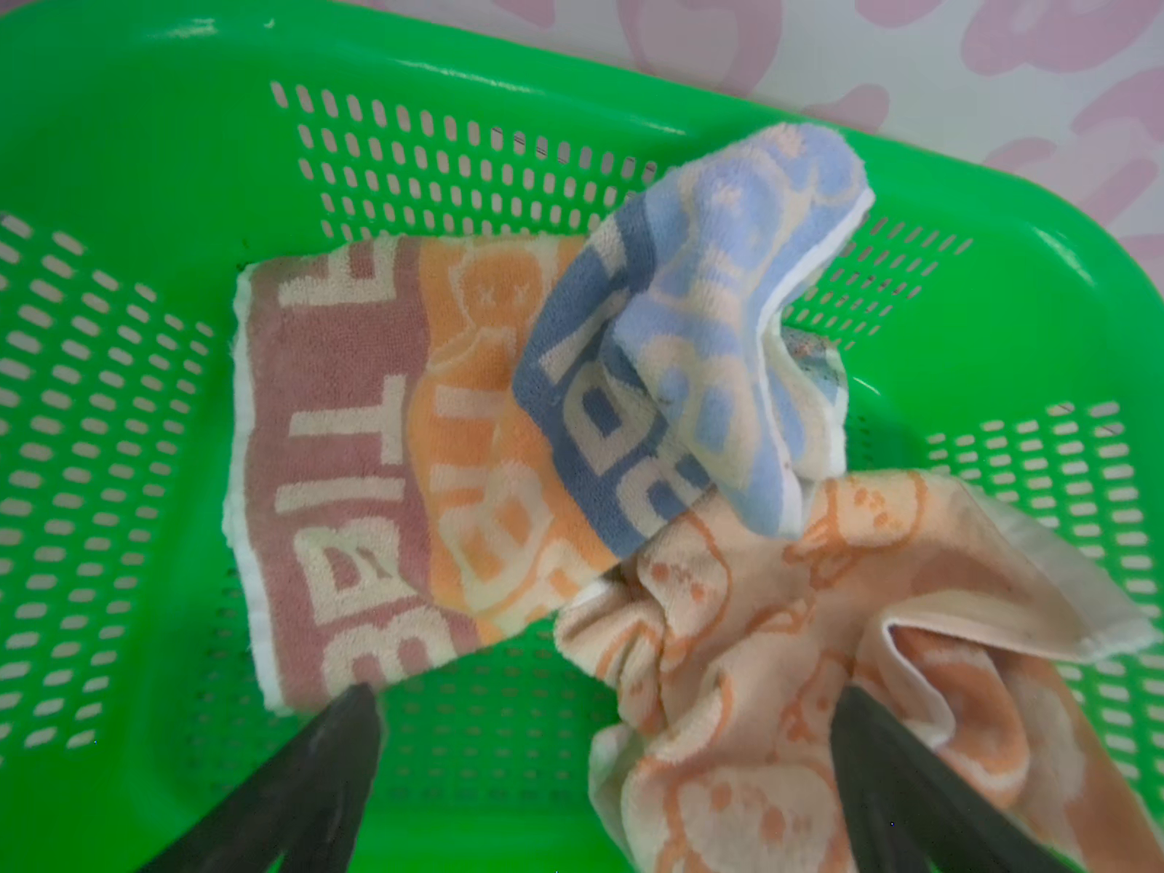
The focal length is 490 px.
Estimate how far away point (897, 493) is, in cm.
20.8
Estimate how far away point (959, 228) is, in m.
0.173
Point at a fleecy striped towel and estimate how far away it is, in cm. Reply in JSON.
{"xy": [498, 401], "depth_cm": 17.1}
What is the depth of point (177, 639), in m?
0.175
